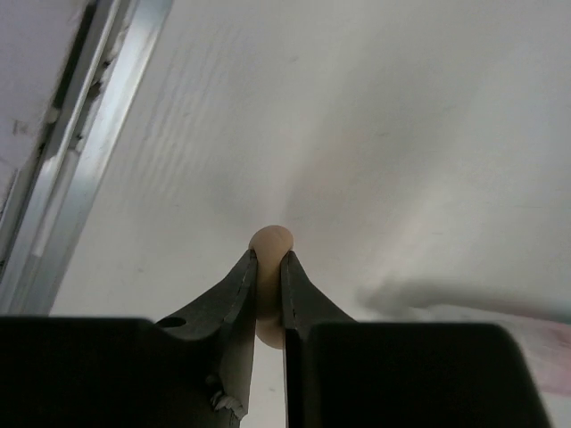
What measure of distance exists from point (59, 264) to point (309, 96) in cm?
17.9

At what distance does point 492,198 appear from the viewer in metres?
0.213

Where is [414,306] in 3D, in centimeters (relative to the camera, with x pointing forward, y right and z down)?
(22.8, 8.4, 5.7)

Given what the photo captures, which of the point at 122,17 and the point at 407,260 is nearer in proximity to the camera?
the point at 122,17

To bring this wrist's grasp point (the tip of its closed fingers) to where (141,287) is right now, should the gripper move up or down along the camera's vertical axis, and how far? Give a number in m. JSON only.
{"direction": "down", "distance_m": 0.026}

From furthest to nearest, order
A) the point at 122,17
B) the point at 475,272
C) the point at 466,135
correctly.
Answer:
the point at 475,272 > the point at 466,135 > the point at 122,17

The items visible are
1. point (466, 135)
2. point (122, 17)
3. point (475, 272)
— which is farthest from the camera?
point (475, 272)

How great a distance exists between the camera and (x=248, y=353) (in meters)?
0.111

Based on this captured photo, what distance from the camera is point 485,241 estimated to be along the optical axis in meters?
0.220

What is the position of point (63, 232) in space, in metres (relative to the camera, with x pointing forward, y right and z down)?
(0.206, -0.132, 0.008)

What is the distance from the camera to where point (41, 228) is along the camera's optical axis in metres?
0.204

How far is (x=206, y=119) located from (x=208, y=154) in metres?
0.020

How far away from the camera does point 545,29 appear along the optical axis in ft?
0.622

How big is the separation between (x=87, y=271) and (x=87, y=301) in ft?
0.067

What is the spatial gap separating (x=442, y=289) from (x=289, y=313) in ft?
0.584

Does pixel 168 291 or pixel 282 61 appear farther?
pixel 168 291

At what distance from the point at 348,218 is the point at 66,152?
166 millimetres

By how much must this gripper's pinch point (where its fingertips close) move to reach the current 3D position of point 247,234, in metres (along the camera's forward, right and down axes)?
(0.061, -0.017, -0.007)

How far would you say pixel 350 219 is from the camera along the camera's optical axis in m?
0.212

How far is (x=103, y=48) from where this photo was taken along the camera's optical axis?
0.608 feet

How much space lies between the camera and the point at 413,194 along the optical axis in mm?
210

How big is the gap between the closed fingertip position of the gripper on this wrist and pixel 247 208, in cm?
6.4

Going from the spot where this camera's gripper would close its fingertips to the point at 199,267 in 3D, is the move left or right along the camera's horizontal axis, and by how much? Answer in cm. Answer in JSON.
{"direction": "left", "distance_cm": 4.7}

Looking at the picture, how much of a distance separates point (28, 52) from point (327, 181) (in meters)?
0.172

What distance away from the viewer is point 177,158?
0.197 meters

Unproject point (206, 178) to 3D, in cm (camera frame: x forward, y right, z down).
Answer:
(20.1, -4.6, -2.3)
